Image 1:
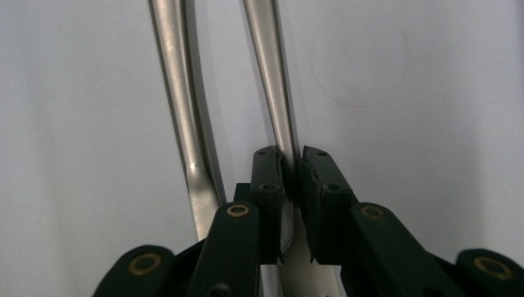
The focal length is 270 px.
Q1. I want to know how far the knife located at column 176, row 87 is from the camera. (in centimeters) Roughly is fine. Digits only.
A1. 9

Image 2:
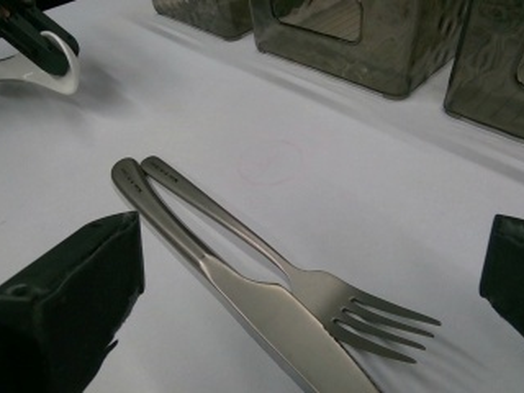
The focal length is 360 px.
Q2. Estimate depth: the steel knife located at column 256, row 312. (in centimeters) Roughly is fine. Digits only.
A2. 15

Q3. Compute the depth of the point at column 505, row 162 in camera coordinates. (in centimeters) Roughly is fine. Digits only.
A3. 18

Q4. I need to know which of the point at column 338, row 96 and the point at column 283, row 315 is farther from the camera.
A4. point at column 338, row 96

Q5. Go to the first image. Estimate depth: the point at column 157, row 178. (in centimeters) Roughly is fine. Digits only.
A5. 11

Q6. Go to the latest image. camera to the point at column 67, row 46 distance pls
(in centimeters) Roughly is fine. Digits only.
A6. 26

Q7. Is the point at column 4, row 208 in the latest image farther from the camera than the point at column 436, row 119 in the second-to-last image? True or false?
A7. true

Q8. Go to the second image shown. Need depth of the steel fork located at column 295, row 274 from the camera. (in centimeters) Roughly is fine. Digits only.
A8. 16

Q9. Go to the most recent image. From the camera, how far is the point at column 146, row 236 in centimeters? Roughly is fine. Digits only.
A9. 19

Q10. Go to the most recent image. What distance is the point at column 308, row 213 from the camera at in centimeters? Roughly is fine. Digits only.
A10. 18

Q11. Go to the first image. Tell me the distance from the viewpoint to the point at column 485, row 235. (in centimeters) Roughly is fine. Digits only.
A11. 12

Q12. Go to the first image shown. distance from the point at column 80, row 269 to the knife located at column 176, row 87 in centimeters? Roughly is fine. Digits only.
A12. 9

